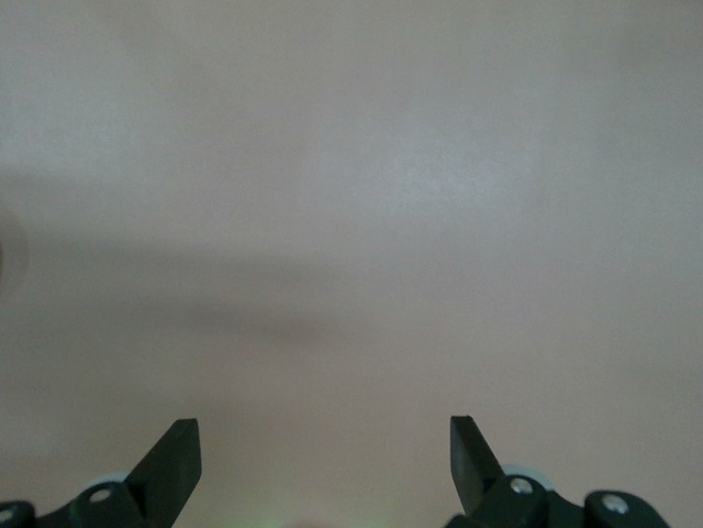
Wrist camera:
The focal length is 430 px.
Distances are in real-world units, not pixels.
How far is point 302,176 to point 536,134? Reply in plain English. As the crow flies, point 302,176 to point 536,134 is 35 cm.
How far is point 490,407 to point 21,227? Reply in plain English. As the crow flies, point 490,407 to point 21,227 is 78 cm.
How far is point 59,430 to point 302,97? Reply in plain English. As the crow flies, point 59,430 to point 302,97 is 66 cm.
